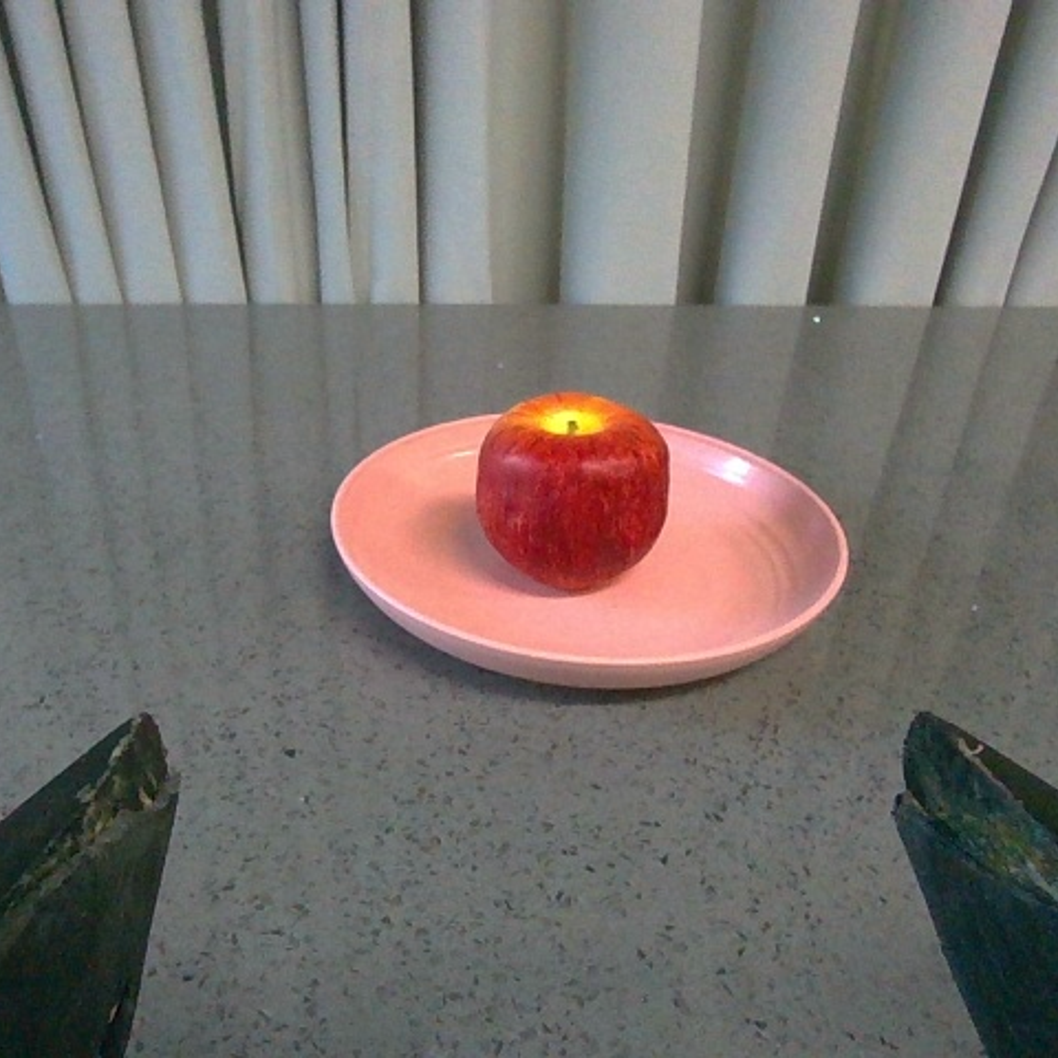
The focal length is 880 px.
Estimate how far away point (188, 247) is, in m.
0.683
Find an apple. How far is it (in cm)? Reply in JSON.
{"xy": [576, 463], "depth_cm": 29.7}
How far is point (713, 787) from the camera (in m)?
0.254
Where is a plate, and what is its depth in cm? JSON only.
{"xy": [746, 563], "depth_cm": 35.0}
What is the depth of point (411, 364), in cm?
58.2
